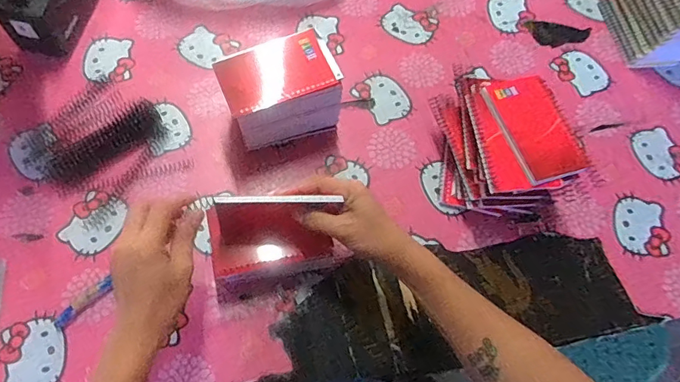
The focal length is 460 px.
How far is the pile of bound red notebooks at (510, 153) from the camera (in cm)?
59.2
